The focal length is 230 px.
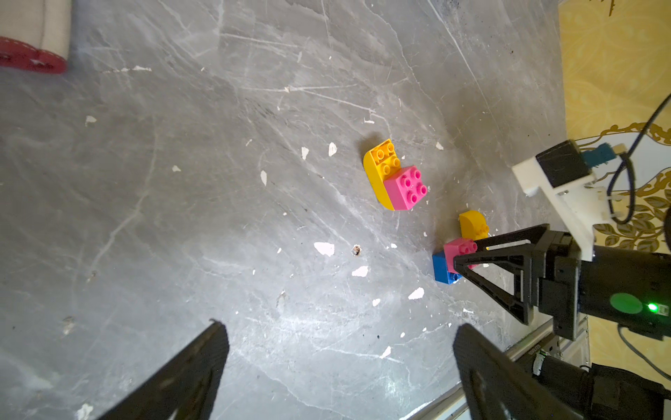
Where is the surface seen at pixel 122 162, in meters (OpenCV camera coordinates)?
(-0.137, -0.024, 0.149)

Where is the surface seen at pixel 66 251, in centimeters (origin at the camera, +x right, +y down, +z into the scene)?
(-15.6, 2.6, 13.5)

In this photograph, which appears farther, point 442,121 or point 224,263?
point 442,121

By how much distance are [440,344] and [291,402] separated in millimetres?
199

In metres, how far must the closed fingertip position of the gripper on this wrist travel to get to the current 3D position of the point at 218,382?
0.05

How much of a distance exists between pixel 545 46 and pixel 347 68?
23.09 inches

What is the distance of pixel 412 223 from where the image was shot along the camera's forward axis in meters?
0.28

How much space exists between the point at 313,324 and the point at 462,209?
25.6 centimetres

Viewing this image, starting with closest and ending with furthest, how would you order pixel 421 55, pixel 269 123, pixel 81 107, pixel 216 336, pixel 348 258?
pixel 216 336, pixel 81 107, pixel 269 123, pixel 348 258, pixel 421 55

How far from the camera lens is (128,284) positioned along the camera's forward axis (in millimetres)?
148

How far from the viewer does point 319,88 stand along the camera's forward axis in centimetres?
22.5

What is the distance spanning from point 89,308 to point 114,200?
61 millimetres

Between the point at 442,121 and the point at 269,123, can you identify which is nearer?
the point at 269,123

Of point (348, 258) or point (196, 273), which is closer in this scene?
point (196, 273)

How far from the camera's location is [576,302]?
190 millimetres

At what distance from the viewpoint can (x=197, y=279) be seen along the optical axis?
16.7cm

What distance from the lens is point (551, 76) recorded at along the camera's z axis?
0.55 meters

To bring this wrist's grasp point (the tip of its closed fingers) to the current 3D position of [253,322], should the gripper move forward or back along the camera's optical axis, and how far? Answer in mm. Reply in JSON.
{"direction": "forward", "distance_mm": 90}

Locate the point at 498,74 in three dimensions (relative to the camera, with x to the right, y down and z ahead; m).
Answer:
(0.282, -0.212, 0.412)

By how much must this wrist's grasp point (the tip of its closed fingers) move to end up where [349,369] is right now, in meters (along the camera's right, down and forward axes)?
(0.011, 0.101, 0.134)

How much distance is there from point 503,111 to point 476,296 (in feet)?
0.99

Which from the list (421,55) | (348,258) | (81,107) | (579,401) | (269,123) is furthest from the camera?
(579,401)

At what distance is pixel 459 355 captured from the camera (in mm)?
91

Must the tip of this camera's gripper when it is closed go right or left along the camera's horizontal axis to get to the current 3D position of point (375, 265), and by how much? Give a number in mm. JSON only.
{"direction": "right", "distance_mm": 40}

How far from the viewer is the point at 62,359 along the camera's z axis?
5.23 inches

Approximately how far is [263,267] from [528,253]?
24.0 cm

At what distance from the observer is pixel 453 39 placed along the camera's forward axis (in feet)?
1.13
